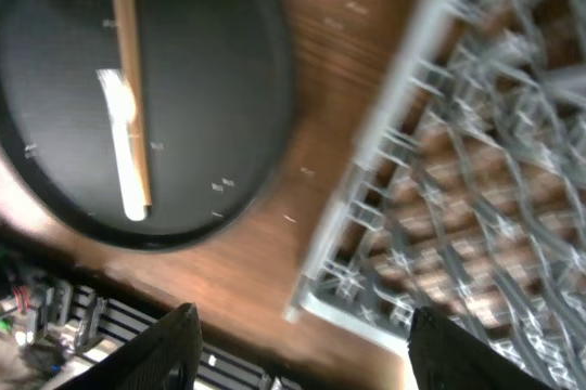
<question>Please report the left/right offset of the wooden stick @ x=126, y=23 from the gripper. Reply in plain English.</question>
<answer>For the wooden stick @ x=126, y=23: 18.2 cm left.</answer>
<question>In the direction the gripper is pointing, how far off is the wooden stick @ x=126, y=23? Reply in plain English.</question>
<answer>Looks like 31.7 cm.</answer>
